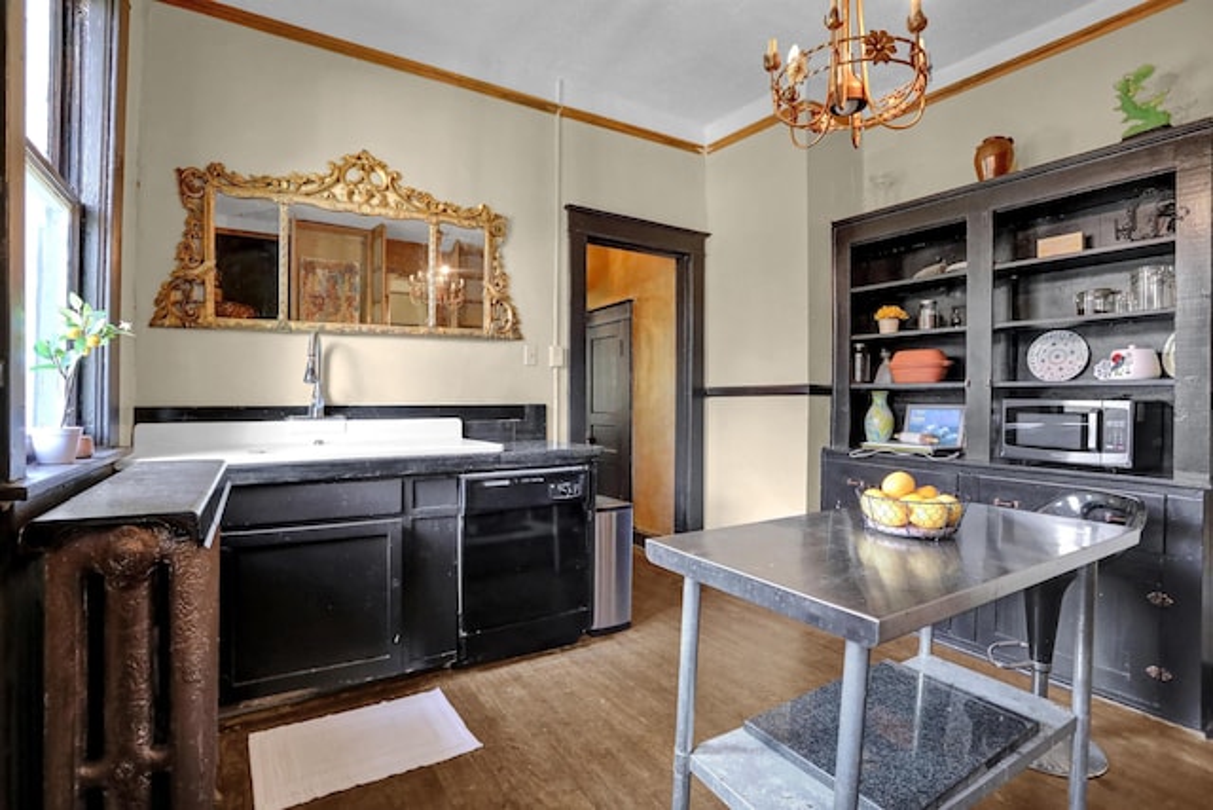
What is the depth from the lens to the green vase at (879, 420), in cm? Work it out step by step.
Opposite edges: (879, 390), (879, 443)
True size across the line of sight: about 29.6 cm
Size in pixels = 443 - 390 = 53 px
Focal length: about 620 px
Depth = focal length * true size / size in pixels = 620 * 29.6 / 53 = 346.3 cm
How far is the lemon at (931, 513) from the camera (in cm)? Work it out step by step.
Opposite edges: (908, 515), (948, 515)
True size across the line of sight: about 9.6 cm
Size in pixels = 948 - 908 = 40 px
Depth = focal length * true size / size in pixels = 620 * 9.6 / 40 = 148.8 cm
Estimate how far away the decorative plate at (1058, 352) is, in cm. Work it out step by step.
Opposite edges: (1025, 355), (1090, 355)
True size across the line of sight: about 30.3 cm
Size in pixels = 1090 - 1025 = 65 px
Depth = focal length * true size / size in pixels = 620 * 30.3 / 65 = 289.0 cm
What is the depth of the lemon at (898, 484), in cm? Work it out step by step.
Opposite edges: (880, 485), (916, 485)
True size across the line of sight: about 9.4 cm
Size in pixels = 916 - 880 = 36 px
Depth = focal length * true size / size in pixels = 620 * 9.4 / 36 = 161.9 cm
